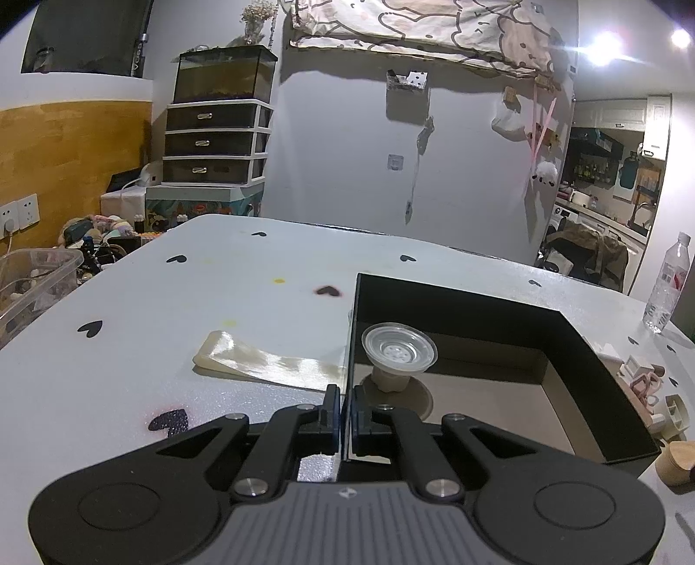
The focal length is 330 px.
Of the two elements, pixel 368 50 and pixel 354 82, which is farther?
pixel 354 82

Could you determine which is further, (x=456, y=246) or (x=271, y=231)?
(x=456, y=246)

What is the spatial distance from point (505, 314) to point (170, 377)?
28.0 cm

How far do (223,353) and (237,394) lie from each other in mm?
37

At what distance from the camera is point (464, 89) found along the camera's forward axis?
87.6cm

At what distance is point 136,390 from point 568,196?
316.1 centimetres

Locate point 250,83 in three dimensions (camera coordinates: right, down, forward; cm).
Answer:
(-29.5, -71.8, 77.3)

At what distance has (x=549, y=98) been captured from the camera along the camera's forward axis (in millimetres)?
814

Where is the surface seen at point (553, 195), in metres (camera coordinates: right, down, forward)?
(0.813, -0.478, 1.024)

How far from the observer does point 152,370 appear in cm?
21.5

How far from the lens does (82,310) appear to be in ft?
0.855

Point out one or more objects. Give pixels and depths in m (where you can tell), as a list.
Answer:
- black open box (487,304): 0.259 m
- clear funnel-shaped cup (398,353)
- white heart-print table (174,313): 0.286 m
- clear storage bin (31,283)
- cream plastic strip (265,363): 0.243 m

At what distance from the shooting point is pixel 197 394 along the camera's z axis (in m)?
0.206

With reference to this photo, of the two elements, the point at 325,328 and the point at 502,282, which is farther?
the point at 502,282

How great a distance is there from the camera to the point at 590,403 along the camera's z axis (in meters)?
0.191

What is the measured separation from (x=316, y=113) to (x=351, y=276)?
0.874 m

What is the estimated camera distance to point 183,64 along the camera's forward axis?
726mm

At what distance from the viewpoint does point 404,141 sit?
1.008 metres
